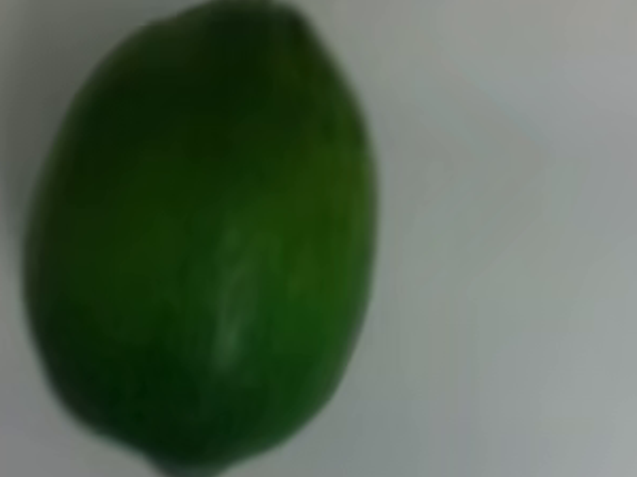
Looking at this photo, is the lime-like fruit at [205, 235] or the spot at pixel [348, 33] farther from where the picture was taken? The spot at pixel [348, 33].
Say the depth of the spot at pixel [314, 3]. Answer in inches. 10.0 inches.
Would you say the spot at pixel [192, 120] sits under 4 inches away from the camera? No.
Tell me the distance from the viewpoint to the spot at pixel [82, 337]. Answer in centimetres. 20.5 centimetres.
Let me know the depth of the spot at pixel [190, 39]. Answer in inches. 8.7 inches.
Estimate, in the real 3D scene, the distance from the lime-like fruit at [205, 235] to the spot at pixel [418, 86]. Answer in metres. 0.071 metres.
